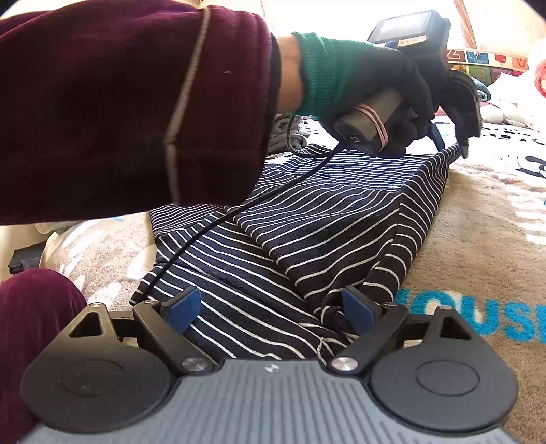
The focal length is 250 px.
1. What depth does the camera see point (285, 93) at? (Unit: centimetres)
14.8
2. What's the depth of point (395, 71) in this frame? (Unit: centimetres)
15.1
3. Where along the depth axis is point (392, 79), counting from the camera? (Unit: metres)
0.155
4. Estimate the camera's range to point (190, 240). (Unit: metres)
0.237
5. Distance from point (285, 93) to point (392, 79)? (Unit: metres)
0.090
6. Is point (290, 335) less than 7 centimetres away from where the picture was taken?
no
